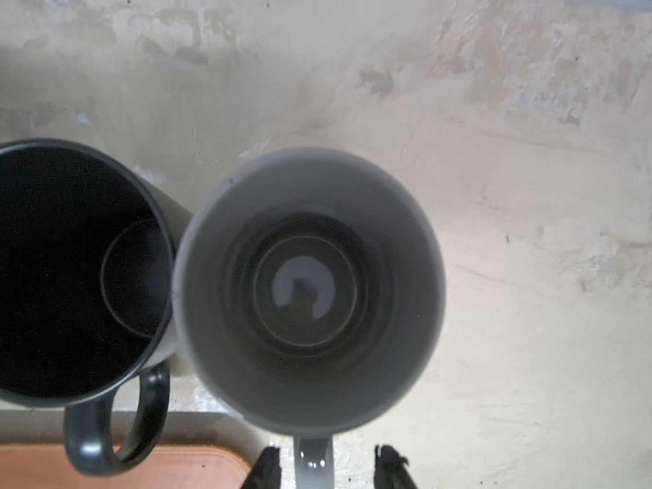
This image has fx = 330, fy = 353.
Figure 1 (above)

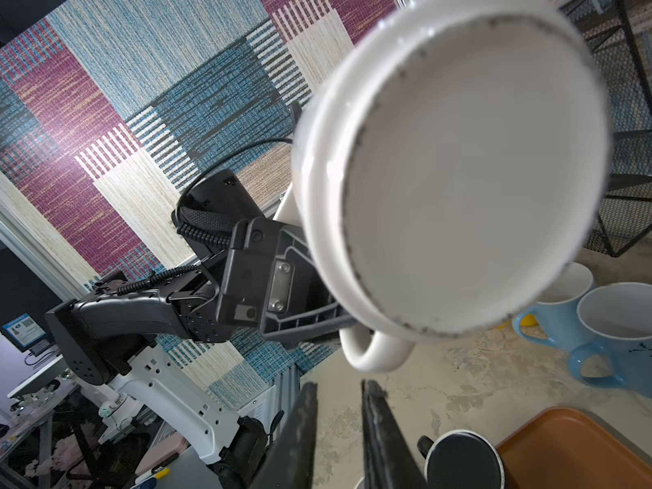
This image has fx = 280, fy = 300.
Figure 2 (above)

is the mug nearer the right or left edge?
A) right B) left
A) right
